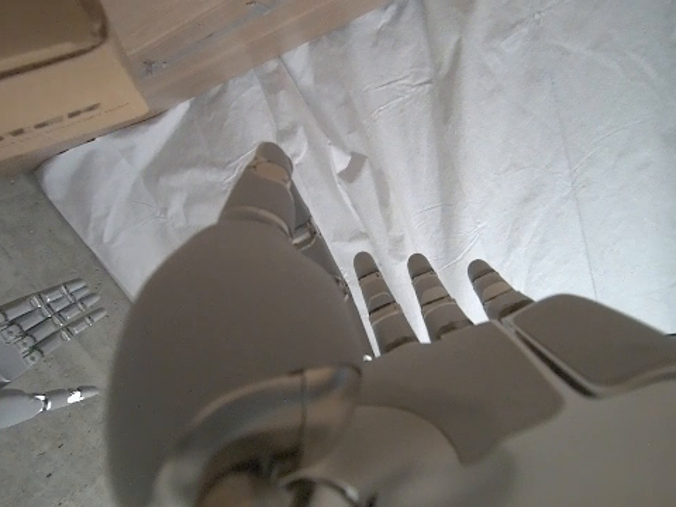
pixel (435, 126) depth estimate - 0.613 m
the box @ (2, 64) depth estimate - 0.108 m
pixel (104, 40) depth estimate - 0.118 m
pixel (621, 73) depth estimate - 0.507 m
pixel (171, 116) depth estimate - 0.694 m
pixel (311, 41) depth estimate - 0.599 m
